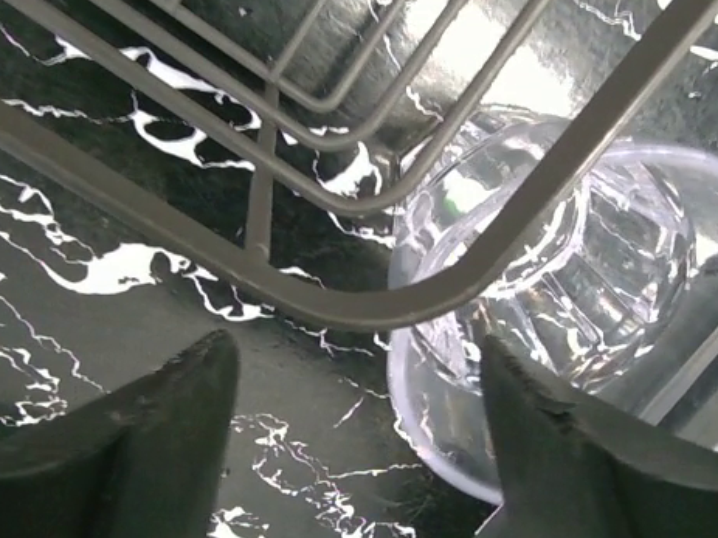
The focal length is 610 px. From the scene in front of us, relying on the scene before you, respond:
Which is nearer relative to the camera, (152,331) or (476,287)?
(476,287)

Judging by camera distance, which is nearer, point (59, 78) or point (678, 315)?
point (59, 78)

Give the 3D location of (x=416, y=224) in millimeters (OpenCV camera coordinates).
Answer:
(19, -15, 197)

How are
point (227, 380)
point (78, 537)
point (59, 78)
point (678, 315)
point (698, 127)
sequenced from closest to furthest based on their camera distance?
point (78, 537) < point (227, 380) < point (59, 78) < point (698, 127) < point (678, 315)

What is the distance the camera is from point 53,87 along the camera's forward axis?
0.173 m

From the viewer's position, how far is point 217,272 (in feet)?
0.263

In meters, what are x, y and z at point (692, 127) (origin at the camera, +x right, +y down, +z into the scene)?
(0.112, -0.048, 0.200)

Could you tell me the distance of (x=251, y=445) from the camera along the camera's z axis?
22.3 cm

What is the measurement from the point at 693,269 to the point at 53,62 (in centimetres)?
22.4

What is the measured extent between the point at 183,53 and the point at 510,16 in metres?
0.097

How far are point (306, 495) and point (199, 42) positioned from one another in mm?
166

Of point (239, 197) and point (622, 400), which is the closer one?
point (239, 197)

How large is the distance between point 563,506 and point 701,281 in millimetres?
168

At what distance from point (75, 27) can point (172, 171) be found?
46 millimetres

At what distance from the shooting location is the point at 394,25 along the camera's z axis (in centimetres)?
17.8

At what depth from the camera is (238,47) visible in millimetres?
175

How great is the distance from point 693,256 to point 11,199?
0.756 ft

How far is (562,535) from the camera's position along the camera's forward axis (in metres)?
0.092

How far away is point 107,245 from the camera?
0.191 meters

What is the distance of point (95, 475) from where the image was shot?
7.1 cm

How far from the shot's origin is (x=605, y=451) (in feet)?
0.256

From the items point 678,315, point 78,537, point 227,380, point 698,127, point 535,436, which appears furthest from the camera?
point 678,315

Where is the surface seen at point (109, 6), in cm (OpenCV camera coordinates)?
(-6.9, -7.3, 16.7)
